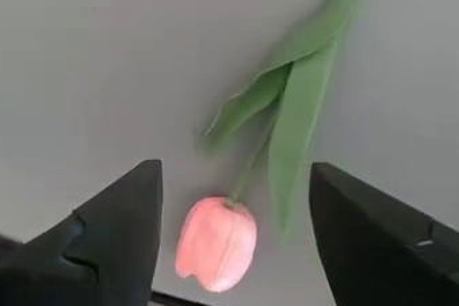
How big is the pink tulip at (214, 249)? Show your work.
True span: about 4.5 cm
Edge pixels: (201, 286), (232, 203)
Span in the image = sqrt((232 - 201)^2 + (286 - 203)^2) = 89 px
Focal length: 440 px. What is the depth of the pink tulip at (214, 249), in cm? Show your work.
Distance from the camera = focal length * true span / span in the image = 440 * 4.5 / 89 = 22.2 cm
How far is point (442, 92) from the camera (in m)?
0.191
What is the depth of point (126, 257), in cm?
7.1
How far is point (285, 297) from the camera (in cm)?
24.5
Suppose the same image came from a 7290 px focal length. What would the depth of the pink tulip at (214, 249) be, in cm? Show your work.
Distance from the camera = focal length * true span / span in the image = 7290 * 4.5 / 89 = 368.6 cm
